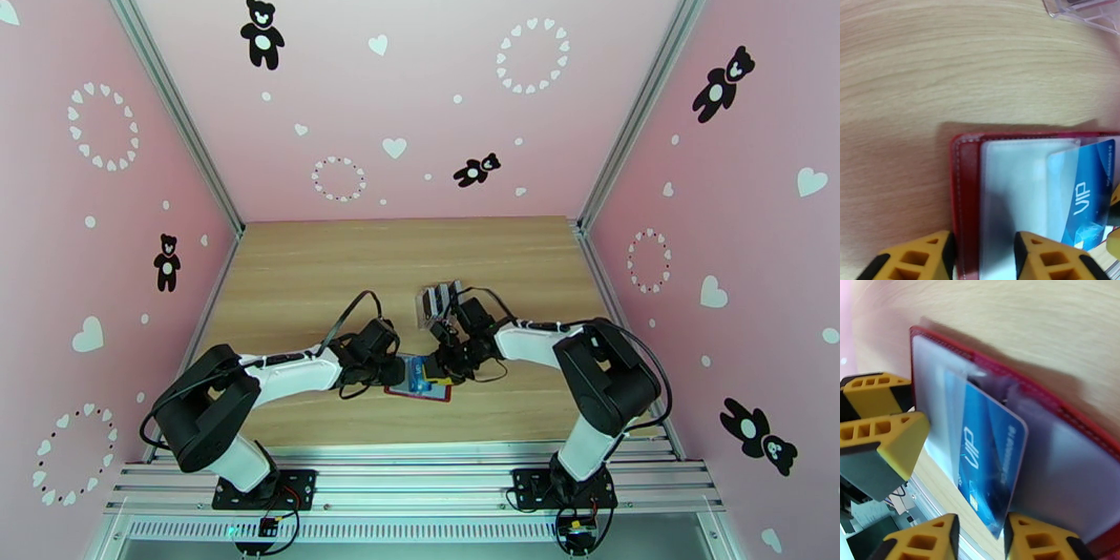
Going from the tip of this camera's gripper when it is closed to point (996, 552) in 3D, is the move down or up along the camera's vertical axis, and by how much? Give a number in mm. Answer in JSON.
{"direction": "down", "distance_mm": 80}

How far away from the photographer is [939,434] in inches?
4.65

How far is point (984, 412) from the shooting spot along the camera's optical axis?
0.072 metres

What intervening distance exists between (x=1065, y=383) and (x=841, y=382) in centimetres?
15.9

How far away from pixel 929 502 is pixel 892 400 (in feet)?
0.706

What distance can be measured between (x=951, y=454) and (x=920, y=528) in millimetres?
51

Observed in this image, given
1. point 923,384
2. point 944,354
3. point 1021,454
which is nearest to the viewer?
point 1021,454

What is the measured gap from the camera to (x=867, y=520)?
273.7 cm

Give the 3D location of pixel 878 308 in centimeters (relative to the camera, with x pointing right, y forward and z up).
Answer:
(-11.8, 17.2, 13.1)

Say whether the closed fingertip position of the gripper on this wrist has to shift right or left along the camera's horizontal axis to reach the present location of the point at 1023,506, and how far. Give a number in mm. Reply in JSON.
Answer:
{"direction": "right", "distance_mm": 19}

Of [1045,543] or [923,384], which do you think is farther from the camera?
[923,384]

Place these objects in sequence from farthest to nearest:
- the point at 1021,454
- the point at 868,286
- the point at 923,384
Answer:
the point at 868,286, the point at 923,384, the point at 1021,454

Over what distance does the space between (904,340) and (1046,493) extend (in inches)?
5.74

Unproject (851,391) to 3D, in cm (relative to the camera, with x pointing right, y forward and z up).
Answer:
(-9.7, 12.1, 2.2)

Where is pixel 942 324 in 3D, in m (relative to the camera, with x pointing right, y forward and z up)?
(-0.020, 0.095, 0.053)

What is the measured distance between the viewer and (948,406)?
0.315 feet

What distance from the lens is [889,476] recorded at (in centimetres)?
10.4

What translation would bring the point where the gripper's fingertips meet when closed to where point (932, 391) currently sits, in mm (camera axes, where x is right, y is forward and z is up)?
(-28, 16, 67)

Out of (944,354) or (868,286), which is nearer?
(944,354)

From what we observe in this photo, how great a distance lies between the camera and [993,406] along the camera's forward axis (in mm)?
66

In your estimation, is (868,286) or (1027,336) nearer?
(1027,336)

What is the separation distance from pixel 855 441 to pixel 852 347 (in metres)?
0.576

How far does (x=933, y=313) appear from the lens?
0.321ft

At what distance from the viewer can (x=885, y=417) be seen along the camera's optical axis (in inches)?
4.13

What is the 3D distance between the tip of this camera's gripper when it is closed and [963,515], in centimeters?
10.5

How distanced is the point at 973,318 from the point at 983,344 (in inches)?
0.53

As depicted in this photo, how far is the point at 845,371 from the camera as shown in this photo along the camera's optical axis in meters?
0.507
